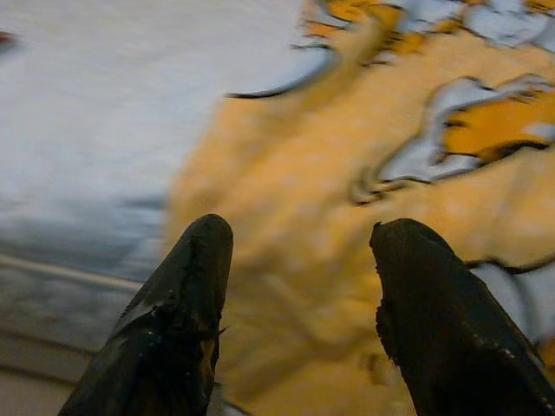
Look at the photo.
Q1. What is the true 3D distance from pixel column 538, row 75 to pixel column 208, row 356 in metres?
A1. ~0.435 m

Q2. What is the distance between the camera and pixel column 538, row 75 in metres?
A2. ~0.359 m

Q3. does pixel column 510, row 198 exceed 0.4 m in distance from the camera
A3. no

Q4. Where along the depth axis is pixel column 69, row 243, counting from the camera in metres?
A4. ~0.344 m

